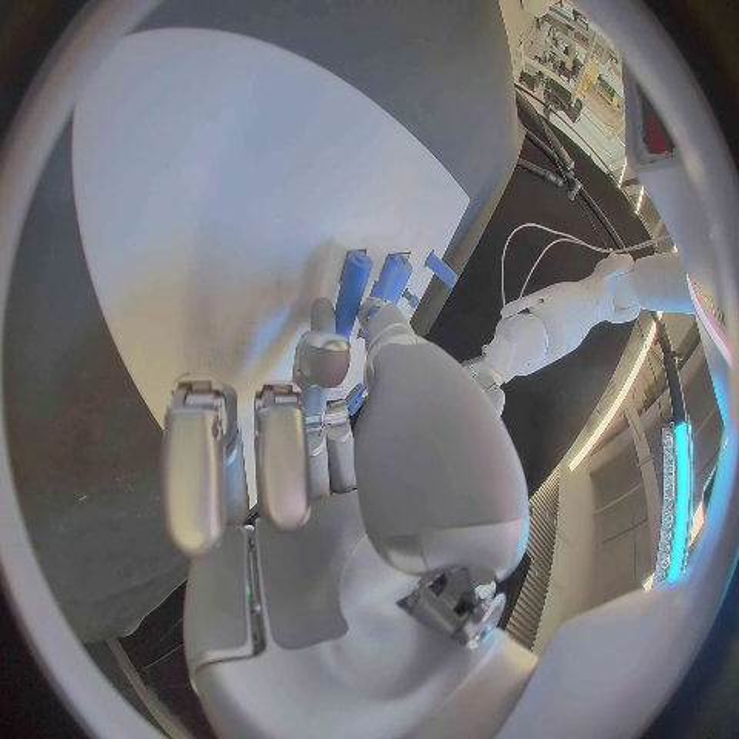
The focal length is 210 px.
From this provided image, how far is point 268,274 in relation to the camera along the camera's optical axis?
0.314ft

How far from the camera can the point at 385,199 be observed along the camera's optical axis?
128mm

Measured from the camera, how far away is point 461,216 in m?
0.277

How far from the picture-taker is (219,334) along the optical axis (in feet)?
0.297

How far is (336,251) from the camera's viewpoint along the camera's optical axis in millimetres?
124

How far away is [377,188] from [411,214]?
0.199 feet

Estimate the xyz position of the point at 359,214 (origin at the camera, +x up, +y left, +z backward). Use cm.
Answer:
(7.8, 0.2, -11.9)

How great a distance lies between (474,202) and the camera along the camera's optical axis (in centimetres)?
29.5

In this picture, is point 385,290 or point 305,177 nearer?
point 305,177

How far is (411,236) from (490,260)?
0.529 metres

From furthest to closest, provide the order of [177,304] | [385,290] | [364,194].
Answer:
[385,290] → [364,194] → [177,304]

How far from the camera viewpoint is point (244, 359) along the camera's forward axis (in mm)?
115

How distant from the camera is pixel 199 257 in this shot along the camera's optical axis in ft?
0.204

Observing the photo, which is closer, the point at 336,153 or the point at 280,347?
the point at 336,153

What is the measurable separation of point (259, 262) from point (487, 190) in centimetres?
44.5

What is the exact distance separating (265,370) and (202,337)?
5.7 centimetres

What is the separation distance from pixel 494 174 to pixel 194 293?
1.613 ft

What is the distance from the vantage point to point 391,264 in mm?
146

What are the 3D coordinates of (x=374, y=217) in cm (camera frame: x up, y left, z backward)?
(8.5, -0.9, -13.2)

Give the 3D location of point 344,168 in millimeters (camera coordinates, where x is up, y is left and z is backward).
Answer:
(83, 10, -89)

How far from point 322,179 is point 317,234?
0.025 meters

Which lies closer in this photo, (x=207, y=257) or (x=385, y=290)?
(x=207, y=257)

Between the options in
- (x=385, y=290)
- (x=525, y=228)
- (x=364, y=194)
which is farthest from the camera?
(x=525, y=228)
